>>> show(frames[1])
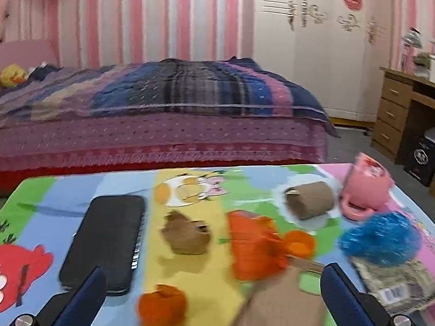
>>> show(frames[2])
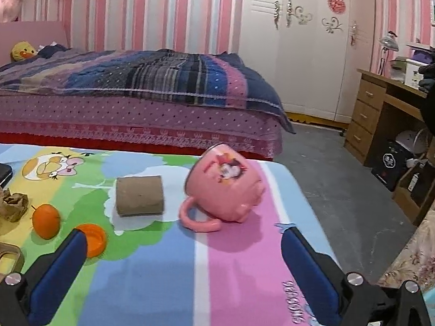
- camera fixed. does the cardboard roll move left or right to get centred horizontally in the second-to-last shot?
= left
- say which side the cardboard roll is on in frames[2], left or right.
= left
